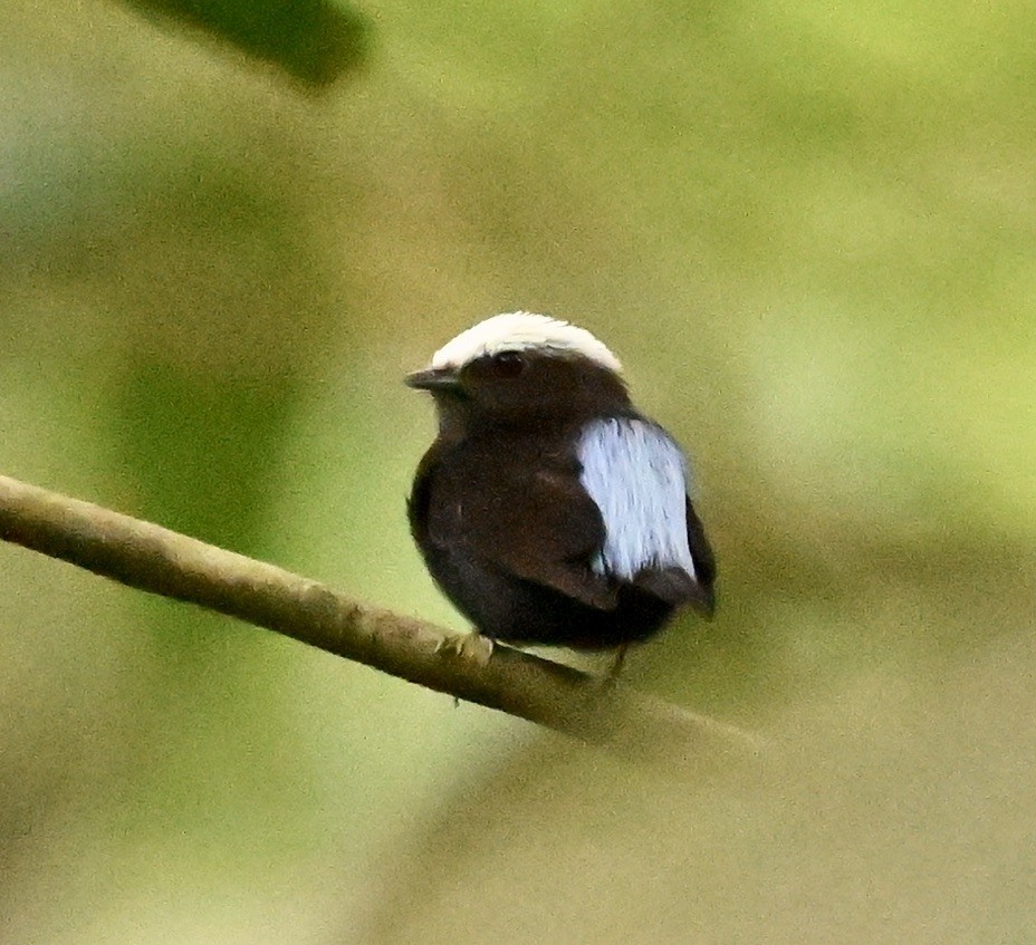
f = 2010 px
How far back from the lens is the bird at (553, 492)? About 345mm.
gripper aperture needed for the bird at (553, 492)? About 47mm.
